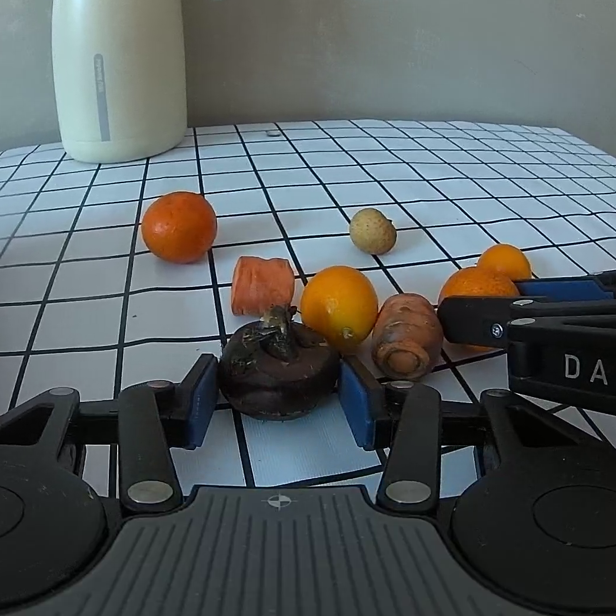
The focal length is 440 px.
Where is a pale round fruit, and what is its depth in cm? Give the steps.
Position in the image: (373, 231)
Edge pixels: (354, 214), (389, 250)
Apparent span = √((389 - 354)² + (250 - 214)²) = 50 px
True span ≈ 2.9 cm
Depth = focal length × true span / apparent span = 440 × 2.9 / 50 = 25.5 cm
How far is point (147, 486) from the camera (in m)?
0.062
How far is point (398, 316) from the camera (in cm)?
17.0
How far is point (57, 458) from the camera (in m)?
0.067
